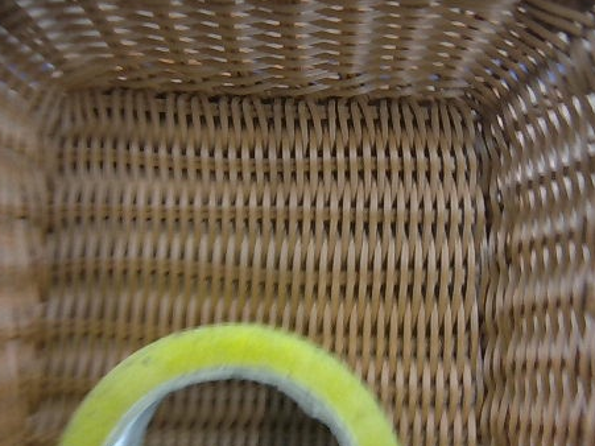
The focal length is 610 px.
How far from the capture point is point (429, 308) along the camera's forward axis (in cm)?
23.9

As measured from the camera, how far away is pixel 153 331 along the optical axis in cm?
23.6

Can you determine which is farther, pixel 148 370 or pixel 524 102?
pixel 524 102

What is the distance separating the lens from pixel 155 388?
18.8 centimetres

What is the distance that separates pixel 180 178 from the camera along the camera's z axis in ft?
0.801

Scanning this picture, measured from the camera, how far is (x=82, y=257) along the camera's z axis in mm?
238

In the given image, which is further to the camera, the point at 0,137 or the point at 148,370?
the point at 0,137

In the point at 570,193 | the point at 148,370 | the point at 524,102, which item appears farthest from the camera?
the point at 524,102

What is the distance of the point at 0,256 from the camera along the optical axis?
226mm

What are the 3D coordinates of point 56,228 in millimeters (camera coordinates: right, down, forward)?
(-93, 2, 239)

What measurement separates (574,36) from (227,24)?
119 mm

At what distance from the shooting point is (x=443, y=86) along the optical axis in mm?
244

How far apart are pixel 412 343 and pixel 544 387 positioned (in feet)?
0.168

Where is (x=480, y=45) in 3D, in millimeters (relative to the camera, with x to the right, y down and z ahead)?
(67, -65, 223)

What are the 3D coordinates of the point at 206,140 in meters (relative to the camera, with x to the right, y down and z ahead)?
(-0.036, -0.033, 0.247)

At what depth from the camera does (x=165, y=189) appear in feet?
0.800

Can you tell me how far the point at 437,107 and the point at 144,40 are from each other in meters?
0.116

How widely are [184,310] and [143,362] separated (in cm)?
5.0

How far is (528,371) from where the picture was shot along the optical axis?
216mm

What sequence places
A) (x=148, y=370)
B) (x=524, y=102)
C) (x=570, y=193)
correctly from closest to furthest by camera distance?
1. (x=148, y=370)
2. (x=570, y=193)
3. (x=524, y=102)

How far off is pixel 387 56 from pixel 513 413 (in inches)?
5.51

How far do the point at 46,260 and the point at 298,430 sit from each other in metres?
0.116
